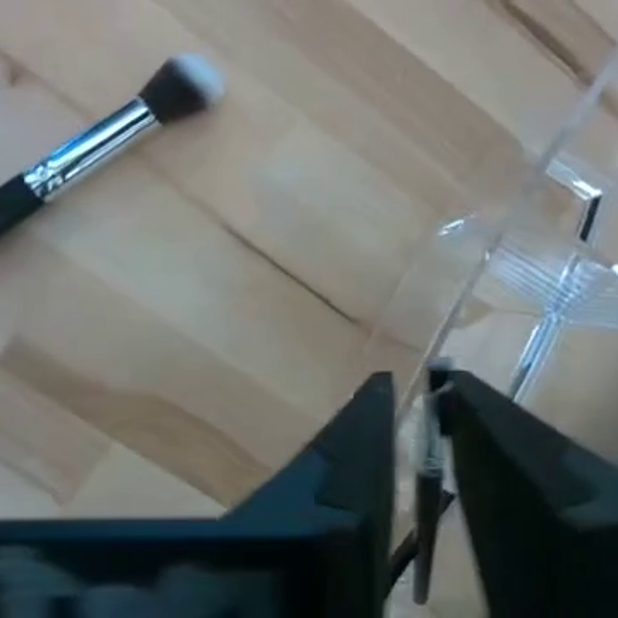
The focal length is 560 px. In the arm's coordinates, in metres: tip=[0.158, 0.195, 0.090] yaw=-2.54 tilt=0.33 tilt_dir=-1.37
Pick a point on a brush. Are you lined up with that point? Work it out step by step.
Brush: pixel (184, 88)
Going straight down, the gripper lands at: (369, 339)
Offset right in the image ≈ -0.064 m
Offset up in the image ≈ 0.087 m
Image right, in the arm's axes = (cos(yaw), sin(yaw)) = (cos(-2.54), sin(-2.54)) = (-0.824, -0.566)
Image up, in the arm's axes = (-sin(yaw), cos(yaw)) = (0.566, -0.824)
Move = offset right × image right + offset up × image up = -0.064 × (-0.824, -0.566) + 0.087 × (0.566, -0.824) = (0.102, -0.035) m
New position = tip + move = (0.158, 0.195) + (0.102, -0.035) = (0.260, 0.160) m
Distance to move = √(0.102² + (-0.035)²) = 0.108 m
Lined up (within 0.02 m)? 0.108 ≥ 0.02, so no
